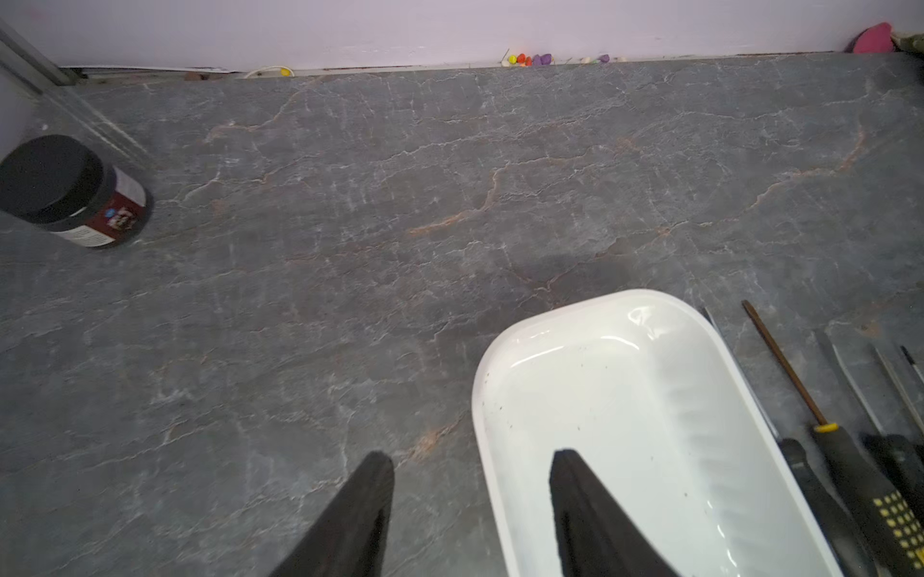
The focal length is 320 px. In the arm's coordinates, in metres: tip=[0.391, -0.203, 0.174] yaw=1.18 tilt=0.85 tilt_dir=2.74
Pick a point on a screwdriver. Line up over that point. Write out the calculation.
Screwdriver: at (839, 527)
Where the gripper would land: (458, 439)
Error right in the image ≈ 0.263 m
Error up in the image ≈ -0.053 m
Image right, in the arm's axes = (cos(yaw), sin(yaw)) = (cos(1.18), sin(1.18)) = (0.381, 0.925)
Image up, in the arm's axes = (-sin(yaw), cos(yaw)) = (-0.925, 0.381)
Move = error right × image right + error up × image up = 0.263 × (0.381, 0.925) + (-0.053) × (-0.925, 0.381) = (0.149, 0.223) m
New position = tip + move = (0.391, -0.203) + (0.149, 0.223) = (0.540, 0.020) m
Distance to move = √(0.149² + 0.223²) = 0.268 m
Lined up before the move (within 0.02 m)? 0.268 ≥ 0.02, so no
